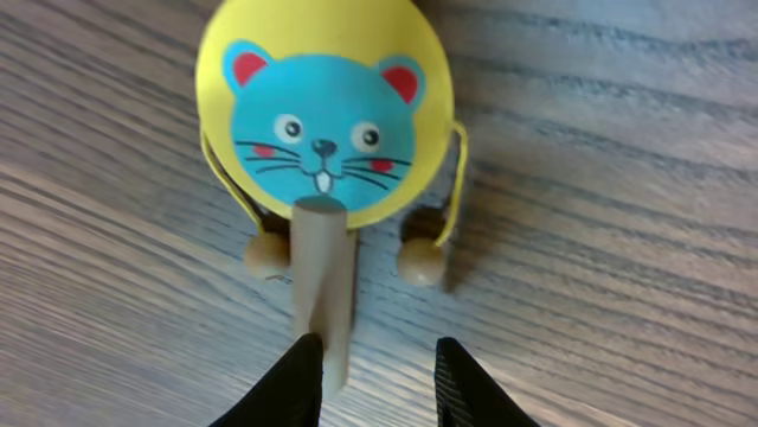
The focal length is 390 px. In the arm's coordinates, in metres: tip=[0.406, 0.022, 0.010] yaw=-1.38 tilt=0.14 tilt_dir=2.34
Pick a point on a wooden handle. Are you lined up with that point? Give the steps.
Wooden handle: pixel (322, 239)
Where the gripper would land: (386, 296)
Offset right in the picture ≈ -0.014 m
Offset up in the picture ≈ 0.027 m
Picture right, in the arm's axes = (cos(yaw), sin(yaw)) = (cos(-1.38), sin(-1.38)) = (0.190, -0.982)
Picture up, in the arm's axes = (-sin(yaw), cos(yaw)) = (0.982, 0.190)
Move = offset right * picture right + offset up * picture up = -0.014 * (0.190, -0.982) + 0.027 * (0.982, 0.190) = (0.024, 0.019) m
Target = tip + move = (0.406, 0.022) + (0.024, 0.019) = (0.430, 0.041) m
Length of the move = sqrt(0.024^2 + 0.019^2) = 0.031 m
Lined up (within 0.02 m)? 0.031 >= 0.02, so no
